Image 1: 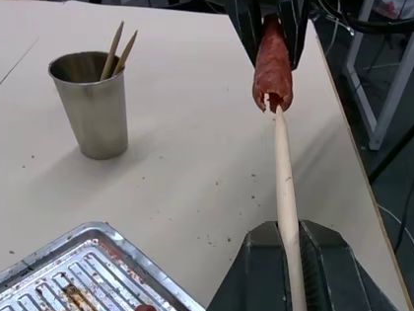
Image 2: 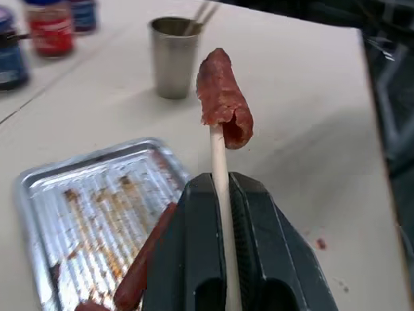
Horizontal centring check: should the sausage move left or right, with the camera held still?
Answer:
right
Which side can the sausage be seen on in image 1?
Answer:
right
